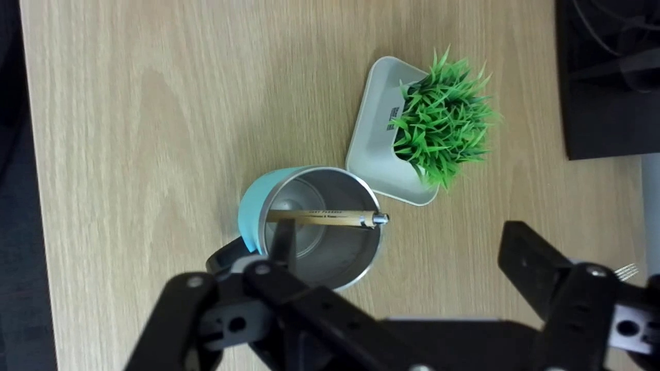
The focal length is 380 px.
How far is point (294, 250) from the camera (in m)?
0.138
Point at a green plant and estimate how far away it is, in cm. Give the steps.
Pixel: (441, 124)
Edges: (410, 84), (484, 153)
Span in the image = √((484 − 410)² + (153 − 84)²) = 101 px
True span ≈ 8.9 cm
Distance = focal length × true span ÷ span in the image = 380 × 8.9 ÷ 101 = 33.5 cm
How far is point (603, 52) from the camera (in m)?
0.486
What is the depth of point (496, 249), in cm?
45.5
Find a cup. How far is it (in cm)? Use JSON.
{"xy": [335, 249], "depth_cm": 30.8}
